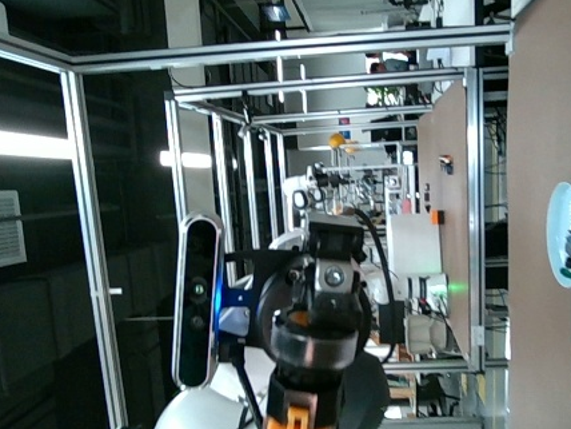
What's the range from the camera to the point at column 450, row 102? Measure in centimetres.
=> 229.3 centimetres
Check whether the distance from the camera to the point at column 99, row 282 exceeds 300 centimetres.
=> No
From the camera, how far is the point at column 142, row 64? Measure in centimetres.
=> 139.5 centimetres
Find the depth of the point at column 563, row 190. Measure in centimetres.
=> 85.3 centimetres
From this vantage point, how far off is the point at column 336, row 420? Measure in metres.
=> 0.248 metres
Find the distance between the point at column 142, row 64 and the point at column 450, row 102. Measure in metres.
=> 1.428 metres
